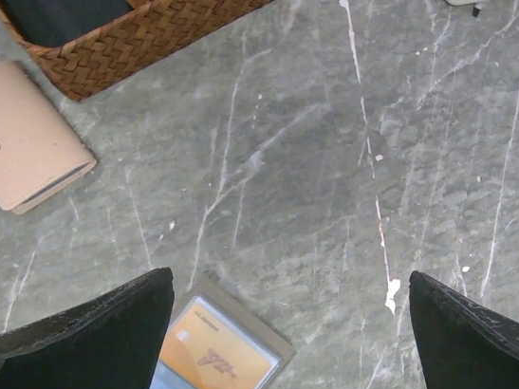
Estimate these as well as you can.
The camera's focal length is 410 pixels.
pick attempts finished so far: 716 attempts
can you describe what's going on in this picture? it's a view down onto a grey marble-look surface with pale veins, with two dark gripper fingers at the lower edges. there's a brown woven basket at the top left, a beige wallet-like item on the left, and a grey-edged item with an orange and blue face at the bottom. part of a whitish object also peeks in at the top right.
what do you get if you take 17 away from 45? 28
Approach-axis distance from fingertips to the beige wallet at pixel (4,133), please. Measure in inches. Leave out the unit. 6.8
How far across, left or right, is the beige wallet at pixel (4,133) from the jaws? Measure in inches. Leave out the unit. Use signs: + is right. -9.0
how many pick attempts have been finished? 716 attempts
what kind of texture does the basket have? a woven, braided look
